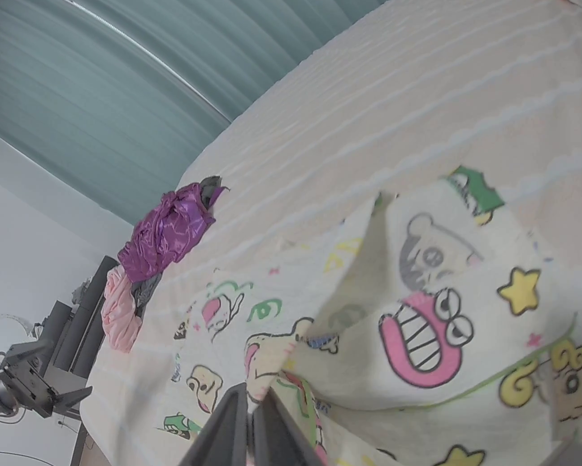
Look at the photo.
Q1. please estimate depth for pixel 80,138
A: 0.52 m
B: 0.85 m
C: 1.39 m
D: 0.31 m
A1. C: 1.39 m

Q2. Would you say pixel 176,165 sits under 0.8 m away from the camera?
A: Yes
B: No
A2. B: No

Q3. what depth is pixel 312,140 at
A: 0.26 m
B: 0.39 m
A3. B: 0.39 m

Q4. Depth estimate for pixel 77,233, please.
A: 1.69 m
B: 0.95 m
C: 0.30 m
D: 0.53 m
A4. A: 1.69 m

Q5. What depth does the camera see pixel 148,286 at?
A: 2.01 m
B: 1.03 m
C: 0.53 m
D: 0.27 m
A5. C: 0.53 m

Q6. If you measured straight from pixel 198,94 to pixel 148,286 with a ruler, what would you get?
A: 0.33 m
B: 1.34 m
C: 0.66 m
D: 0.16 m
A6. B: 1.34 m

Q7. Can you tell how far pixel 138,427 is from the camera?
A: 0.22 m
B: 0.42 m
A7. A: 0.22 m

